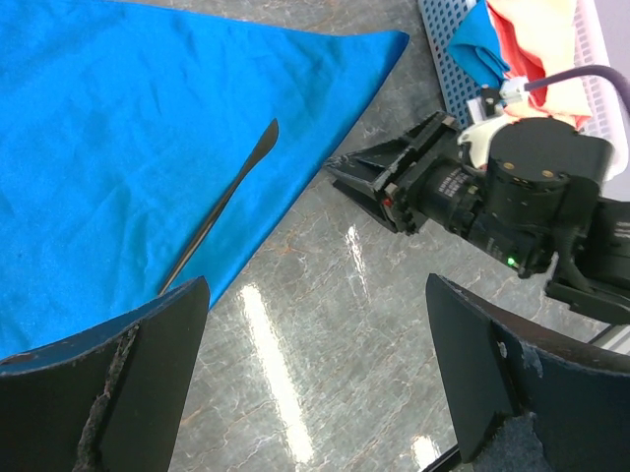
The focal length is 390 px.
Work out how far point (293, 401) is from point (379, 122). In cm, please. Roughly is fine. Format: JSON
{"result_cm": 33}
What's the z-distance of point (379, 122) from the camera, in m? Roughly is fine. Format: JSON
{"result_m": 0.47}
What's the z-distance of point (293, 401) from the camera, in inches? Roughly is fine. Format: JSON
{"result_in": 15}
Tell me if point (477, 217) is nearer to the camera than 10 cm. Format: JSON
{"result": false}
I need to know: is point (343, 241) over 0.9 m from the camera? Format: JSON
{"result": false}
